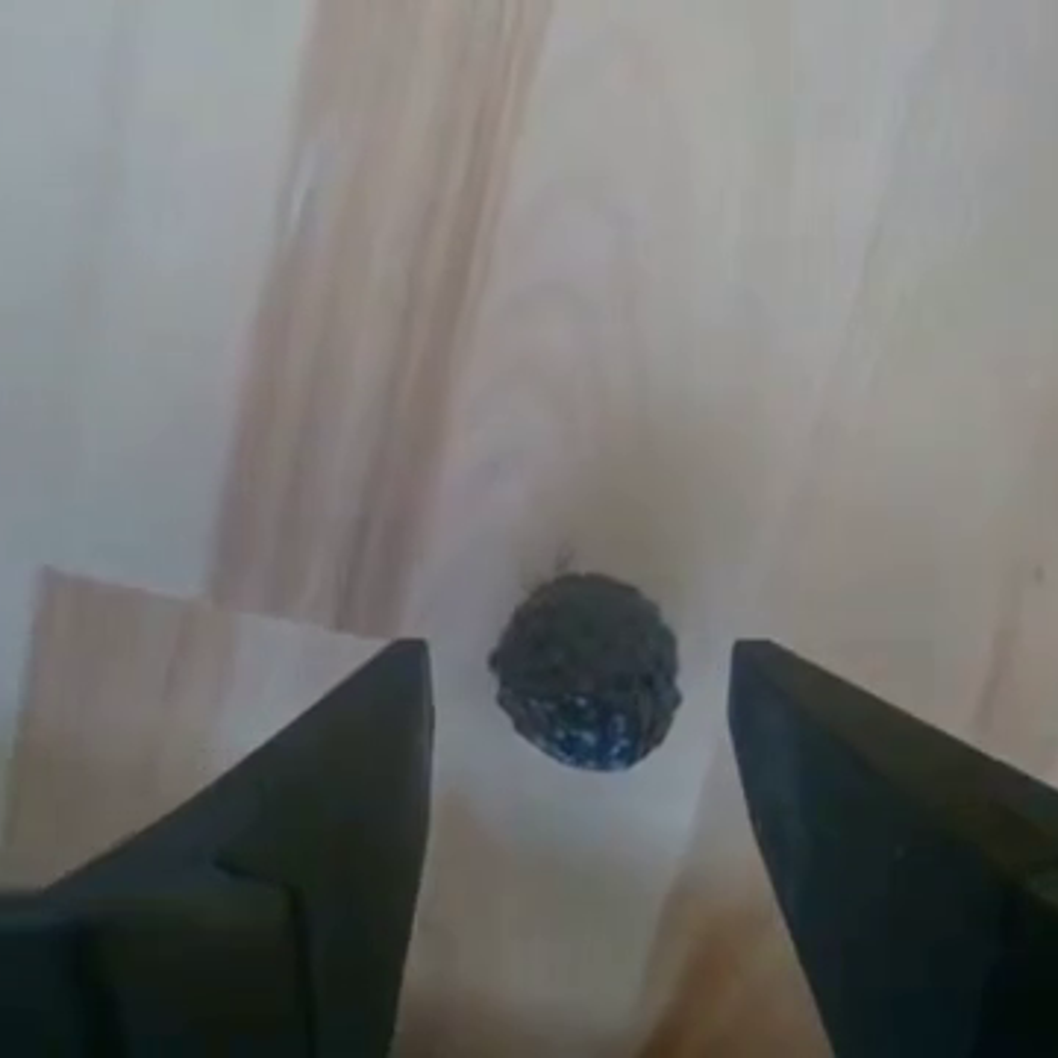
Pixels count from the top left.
Could you tell me whether the dark round berry would fit into a gap 5cm wide? Yes or no?
Yes
Find the depth of the dark round berry. Report lengths in cm. Leave out the unit.
11.1
